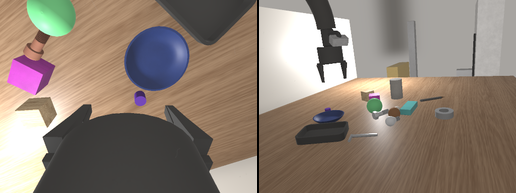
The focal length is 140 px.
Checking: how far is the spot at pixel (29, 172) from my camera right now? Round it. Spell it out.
Forty-one centimetres.
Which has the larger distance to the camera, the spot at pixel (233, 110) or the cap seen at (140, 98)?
The spot at pixel (233, 110).
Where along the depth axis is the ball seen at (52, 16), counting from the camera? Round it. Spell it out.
Seventeen centimetres.
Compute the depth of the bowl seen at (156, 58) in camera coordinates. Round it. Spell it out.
Twenty-four centimetres.
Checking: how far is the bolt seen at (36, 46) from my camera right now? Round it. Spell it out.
Twenty-two centimetres.
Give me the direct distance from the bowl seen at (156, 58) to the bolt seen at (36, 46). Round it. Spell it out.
Nineteen centimetres.
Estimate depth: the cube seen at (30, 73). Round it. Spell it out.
Twenty-two centimetres.
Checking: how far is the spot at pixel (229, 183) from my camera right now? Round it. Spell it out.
Thirty-six centimetres.
